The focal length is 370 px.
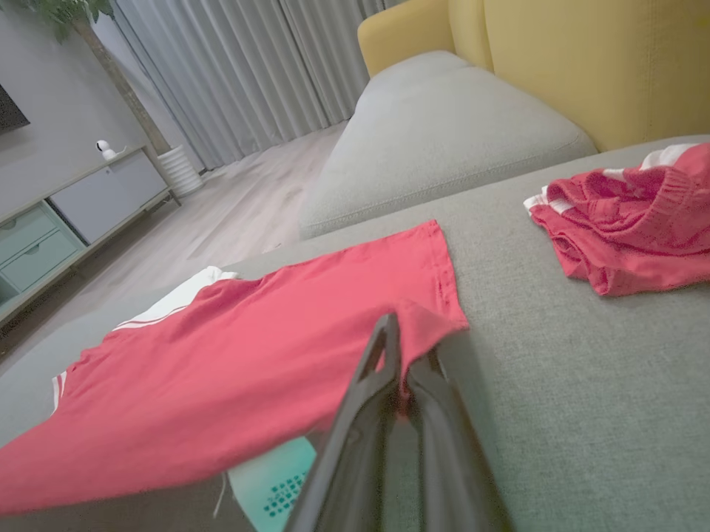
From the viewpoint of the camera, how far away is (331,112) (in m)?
3.69

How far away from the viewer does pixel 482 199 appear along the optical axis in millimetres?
404

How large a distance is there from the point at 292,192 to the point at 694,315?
2154mm

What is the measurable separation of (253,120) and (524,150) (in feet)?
12.24

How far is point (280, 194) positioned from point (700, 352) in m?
2.26

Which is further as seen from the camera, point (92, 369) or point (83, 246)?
point (83, 246)

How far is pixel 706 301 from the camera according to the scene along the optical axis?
18.9cm

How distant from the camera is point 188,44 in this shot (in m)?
3.58

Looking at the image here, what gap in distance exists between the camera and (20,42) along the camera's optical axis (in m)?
2.63

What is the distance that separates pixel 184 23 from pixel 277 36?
82.6 centimetres

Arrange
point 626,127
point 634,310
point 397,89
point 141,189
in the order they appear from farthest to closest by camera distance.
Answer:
point 141,189
point 397,89
point 626,127
point 634,310

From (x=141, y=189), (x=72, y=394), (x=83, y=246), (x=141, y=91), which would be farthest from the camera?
(x=141, y=91)

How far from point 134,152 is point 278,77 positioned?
58.87 inches

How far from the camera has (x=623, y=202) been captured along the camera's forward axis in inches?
10.09

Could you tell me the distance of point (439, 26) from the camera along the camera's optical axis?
2396mm

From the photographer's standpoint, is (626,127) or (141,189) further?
(141,189)

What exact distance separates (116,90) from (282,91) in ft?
4.40

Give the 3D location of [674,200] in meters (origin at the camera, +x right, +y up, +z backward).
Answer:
(0.189, 0.040, -0.194)

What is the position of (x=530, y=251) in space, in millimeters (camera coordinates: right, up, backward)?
(144, 12, -286)

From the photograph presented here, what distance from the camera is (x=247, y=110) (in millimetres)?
3813

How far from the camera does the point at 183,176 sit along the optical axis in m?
3.36

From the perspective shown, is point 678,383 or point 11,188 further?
point 11,188

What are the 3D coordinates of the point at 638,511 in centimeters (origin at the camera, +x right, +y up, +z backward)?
(12.2, -10.6, -13.3)
